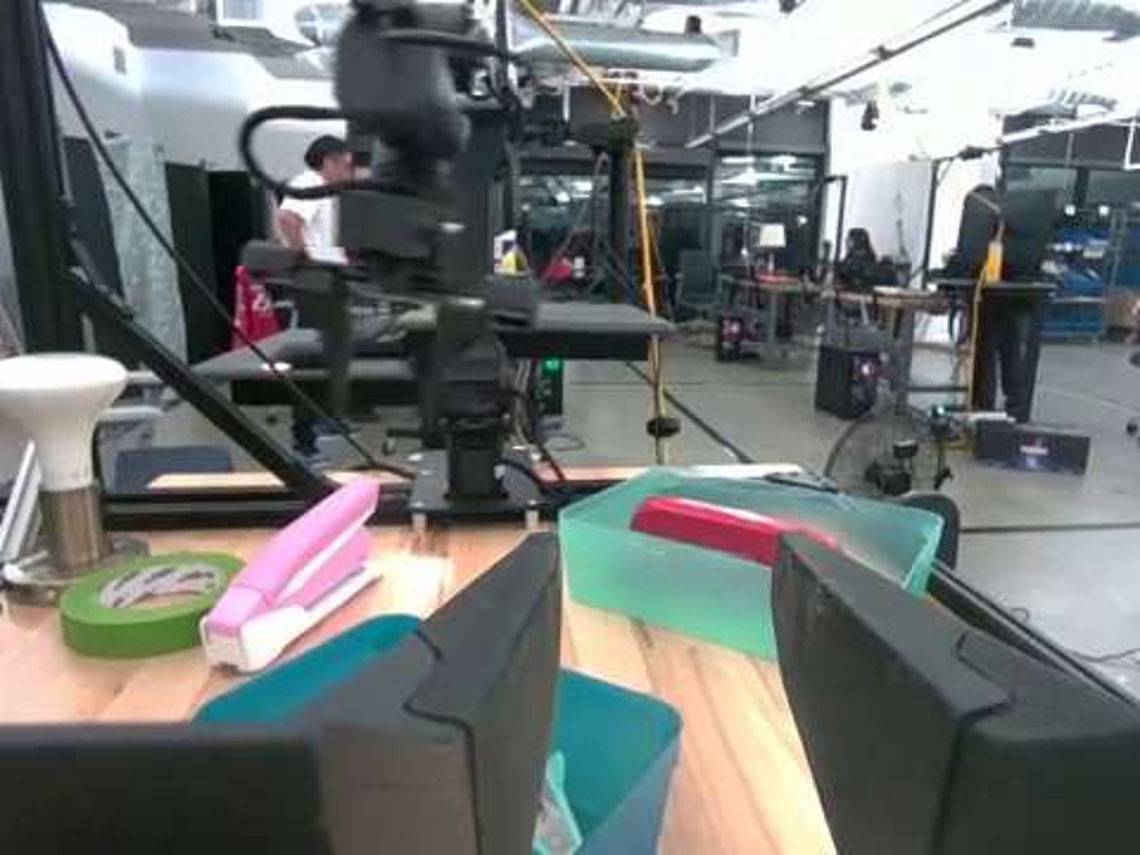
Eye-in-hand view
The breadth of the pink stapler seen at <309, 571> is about 6.6 cm.
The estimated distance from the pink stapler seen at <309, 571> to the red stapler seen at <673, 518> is 26.6 cm.
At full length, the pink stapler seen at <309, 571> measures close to 14.5 cm.
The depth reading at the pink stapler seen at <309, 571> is 53.0 cm.
